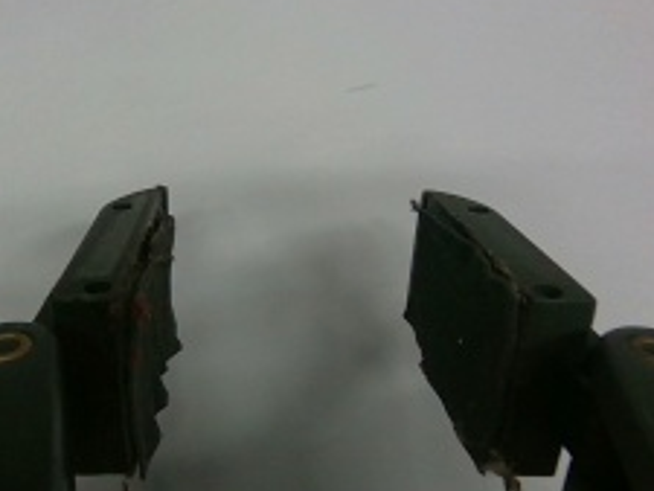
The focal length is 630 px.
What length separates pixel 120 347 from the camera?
7.4 cm

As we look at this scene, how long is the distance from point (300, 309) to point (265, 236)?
0.020 meters

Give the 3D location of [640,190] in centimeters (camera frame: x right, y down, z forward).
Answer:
(7.9, -1.4, 17.4)

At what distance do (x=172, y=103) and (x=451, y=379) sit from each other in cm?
10.4

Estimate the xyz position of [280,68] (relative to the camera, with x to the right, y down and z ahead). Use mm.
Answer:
(-13, -49, 171)

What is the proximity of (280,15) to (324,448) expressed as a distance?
117mm

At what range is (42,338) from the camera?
0.227 ft

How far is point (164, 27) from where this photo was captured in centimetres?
17.0

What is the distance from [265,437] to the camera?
139 mm

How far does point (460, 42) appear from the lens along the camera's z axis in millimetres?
185

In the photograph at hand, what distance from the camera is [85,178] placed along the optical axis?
0.150 m

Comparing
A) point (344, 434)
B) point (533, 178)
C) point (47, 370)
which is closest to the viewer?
point (47, 370)

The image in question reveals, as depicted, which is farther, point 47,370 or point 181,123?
point 181,123

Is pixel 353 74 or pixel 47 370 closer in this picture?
pixel 47 370

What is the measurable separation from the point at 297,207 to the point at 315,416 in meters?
0.050

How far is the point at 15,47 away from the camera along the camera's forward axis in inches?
6.28

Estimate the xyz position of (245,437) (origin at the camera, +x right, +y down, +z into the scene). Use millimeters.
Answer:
(-18, 42, 138)

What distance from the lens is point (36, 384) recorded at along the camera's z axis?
62mm

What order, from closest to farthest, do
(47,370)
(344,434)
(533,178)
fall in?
(47,370), (344,434), (533,178)

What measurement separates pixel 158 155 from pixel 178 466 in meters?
0.074

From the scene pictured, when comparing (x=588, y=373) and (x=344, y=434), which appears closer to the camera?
(x=588, y=373)

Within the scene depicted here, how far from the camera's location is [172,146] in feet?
0.515

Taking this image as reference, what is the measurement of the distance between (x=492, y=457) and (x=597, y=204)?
10.4 centimetres
